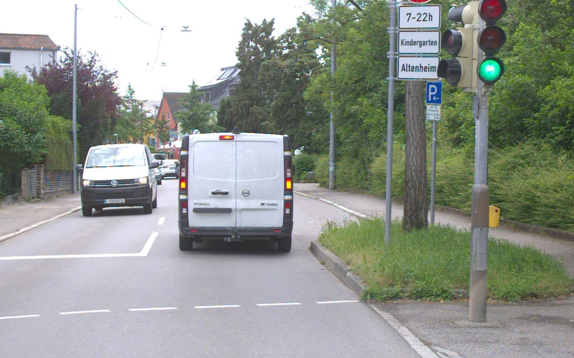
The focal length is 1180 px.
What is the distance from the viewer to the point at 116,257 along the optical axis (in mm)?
18465

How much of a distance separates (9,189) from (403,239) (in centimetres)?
2333

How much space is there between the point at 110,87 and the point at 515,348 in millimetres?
47861

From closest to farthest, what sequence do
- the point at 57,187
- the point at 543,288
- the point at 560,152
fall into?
the point at 543,288
the point at 560,152
the point at 57,187

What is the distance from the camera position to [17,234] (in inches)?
943

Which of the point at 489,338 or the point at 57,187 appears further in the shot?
the point at 57,187

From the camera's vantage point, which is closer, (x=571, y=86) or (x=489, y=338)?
(x=489, y=338)

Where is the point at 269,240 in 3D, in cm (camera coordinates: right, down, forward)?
(-27, 95, 1826)

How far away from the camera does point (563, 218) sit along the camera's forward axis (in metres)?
21.8

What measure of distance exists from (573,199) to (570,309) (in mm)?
8698

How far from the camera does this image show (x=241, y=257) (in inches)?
734

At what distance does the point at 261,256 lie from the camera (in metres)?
18.9

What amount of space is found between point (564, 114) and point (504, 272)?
13542mm

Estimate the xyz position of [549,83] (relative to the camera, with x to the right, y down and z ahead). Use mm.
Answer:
(6137, -2216, 27475)

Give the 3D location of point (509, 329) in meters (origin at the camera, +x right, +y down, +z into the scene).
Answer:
(2.07, 1.39, 10.98)

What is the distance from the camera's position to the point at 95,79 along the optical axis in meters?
55.7

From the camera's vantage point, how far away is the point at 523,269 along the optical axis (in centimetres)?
1369

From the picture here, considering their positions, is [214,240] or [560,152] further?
[560,152]

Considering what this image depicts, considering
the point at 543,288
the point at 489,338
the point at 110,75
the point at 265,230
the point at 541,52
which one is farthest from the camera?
the point at 110,75

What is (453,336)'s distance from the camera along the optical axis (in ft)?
34.6

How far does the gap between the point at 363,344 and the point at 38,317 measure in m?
3.47

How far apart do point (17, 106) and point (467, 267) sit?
27808mm

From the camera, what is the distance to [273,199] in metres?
18.3
